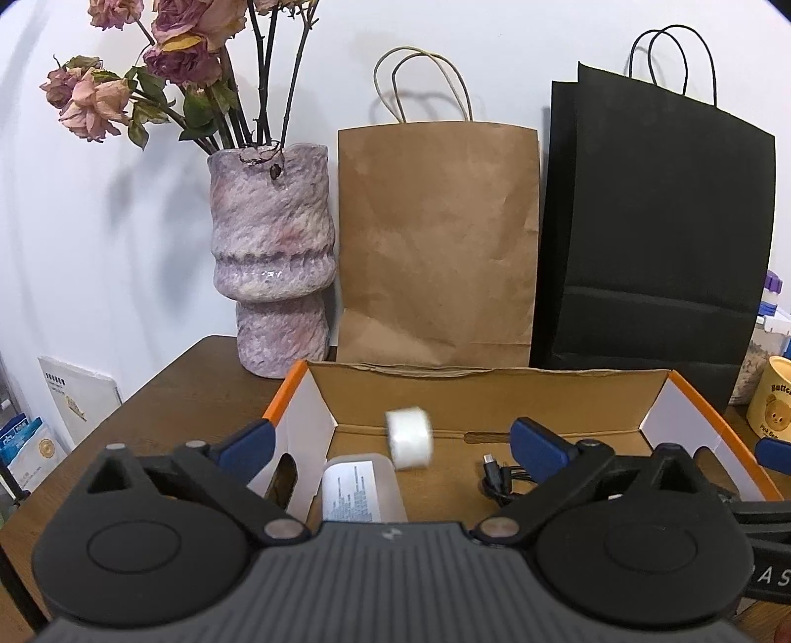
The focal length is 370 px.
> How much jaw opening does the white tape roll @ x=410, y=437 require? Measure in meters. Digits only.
0.03
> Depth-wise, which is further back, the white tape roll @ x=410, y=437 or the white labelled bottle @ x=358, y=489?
white tape roll
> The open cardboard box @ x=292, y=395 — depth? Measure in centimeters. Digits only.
25
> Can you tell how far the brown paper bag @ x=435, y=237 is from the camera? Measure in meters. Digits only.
0.34
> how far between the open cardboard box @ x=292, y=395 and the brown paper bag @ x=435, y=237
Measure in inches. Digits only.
8
